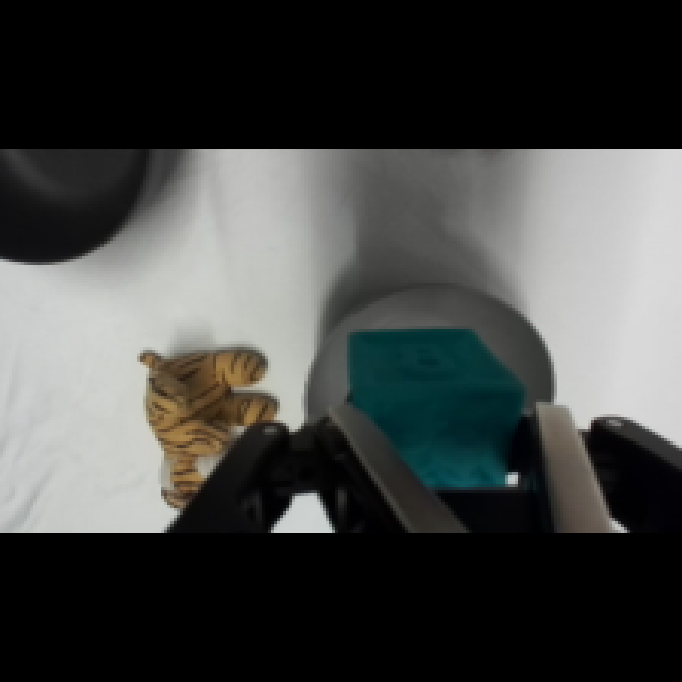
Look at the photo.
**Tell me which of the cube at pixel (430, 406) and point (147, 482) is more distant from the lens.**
Point (147, 482).

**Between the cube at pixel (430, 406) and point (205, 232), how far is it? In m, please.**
0.235 metres.

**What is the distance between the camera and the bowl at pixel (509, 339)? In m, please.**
0.258 metres.

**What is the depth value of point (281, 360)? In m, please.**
0.316 metres.

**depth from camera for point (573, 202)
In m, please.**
0.265 metres.

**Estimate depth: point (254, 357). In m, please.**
0.303 metres.

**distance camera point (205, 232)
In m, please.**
0.280 metres.

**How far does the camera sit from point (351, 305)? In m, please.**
0.297 metres.

